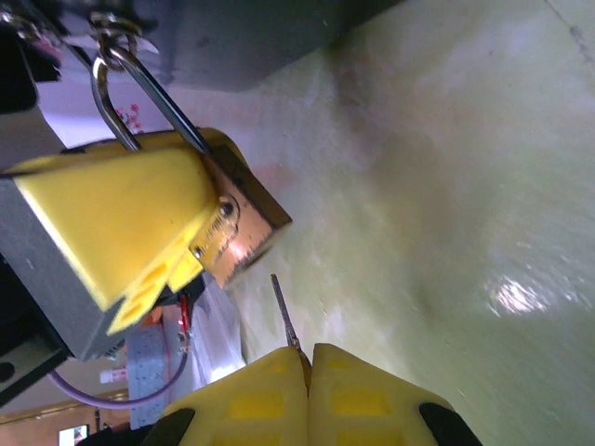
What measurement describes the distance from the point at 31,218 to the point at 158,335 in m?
0.77

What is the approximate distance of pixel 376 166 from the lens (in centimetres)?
10.3

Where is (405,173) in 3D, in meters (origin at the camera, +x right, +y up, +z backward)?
(0.027, 0.013, -0.092)

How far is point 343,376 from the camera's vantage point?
0.244ft

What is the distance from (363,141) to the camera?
0.11m

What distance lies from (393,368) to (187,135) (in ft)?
0.27

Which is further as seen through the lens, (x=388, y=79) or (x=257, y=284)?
(x=257, y=284)

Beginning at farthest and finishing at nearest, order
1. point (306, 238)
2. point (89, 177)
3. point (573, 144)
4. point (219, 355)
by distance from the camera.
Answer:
1. point (219, 355)
2. point (306, 238)
3. point (89, 177)
4. point (573, 144)

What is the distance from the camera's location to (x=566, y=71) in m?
0.06

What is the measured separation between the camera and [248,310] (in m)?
0.22

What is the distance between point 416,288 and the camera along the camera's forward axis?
0.09 metres

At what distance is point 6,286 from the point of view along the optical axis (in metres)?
0.11

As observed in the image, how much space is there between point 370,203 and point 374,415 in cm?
6.0

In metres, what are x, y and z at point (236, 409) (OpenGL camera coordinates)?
(-0.012, -0.036, -0.069)

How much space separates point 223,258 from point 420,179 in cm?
5.2

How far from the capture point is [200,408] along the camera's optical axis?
0.06 m

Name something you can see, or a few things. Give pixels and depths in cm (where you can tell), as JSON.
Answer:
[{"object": "padlock", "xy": [243, 222], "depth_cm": 8.4}, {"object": "key", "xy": [284, 312]}]

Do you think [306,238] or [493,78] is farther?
[306,238]
